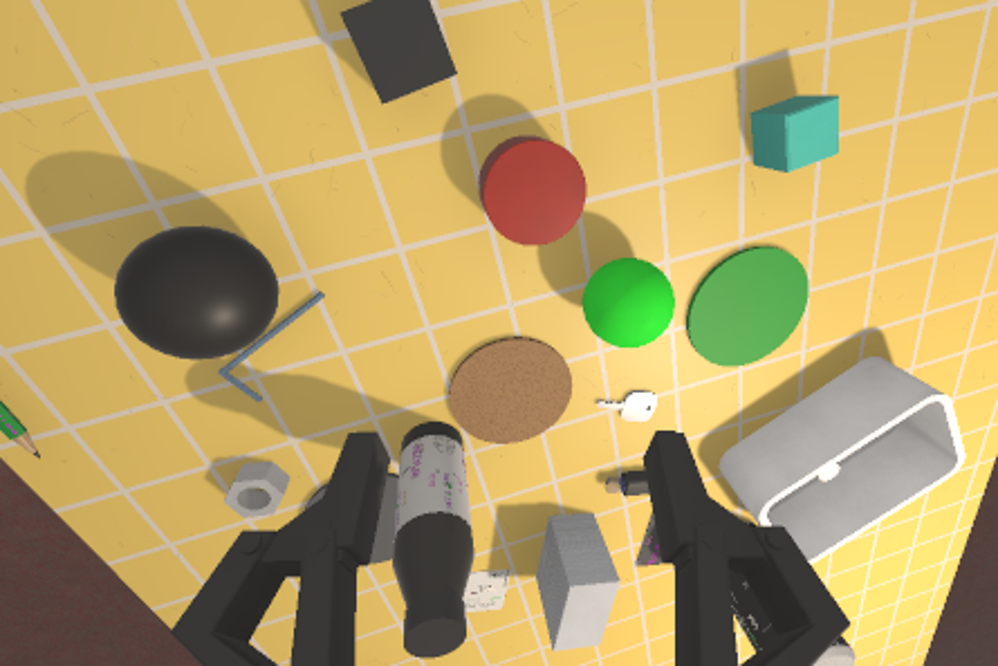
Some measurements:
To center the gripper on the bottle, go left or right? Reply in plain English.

Hmm, left.

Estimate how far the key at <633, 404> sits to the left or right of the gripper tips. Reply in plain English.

Looks like 3.4 inches right.

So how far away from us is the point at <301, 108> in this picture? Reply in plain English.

Roughly 9.3 inches.

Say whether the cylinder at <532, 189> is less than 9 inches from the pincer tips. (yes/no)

Yes

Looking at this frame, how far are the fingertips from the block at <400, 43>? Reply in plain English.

The block at <400, 43> is 7.0 inches away.

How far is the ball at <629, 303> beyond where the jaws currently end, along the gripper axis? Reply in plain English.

Still 4.6 inches.

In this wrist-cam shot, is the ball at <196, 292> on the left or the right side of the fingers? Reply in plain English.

I'd say left.

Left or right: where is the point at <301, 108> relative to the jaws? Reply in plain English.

It's left for the point at <301, 108>.

